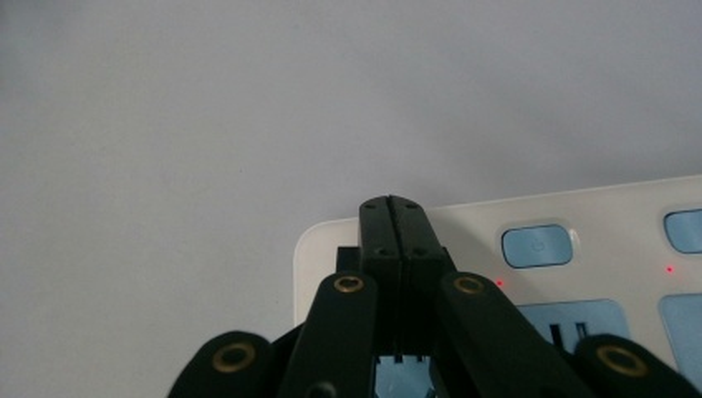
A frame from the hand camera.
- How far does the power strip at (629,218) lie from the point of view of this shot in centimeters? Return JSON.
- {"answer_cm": 9.6}
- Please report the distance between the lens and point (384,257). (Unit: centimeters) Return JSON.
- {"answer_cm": 7.5}
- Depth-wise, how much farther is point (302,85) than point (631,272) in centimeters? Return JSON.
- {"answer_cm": 8.0}
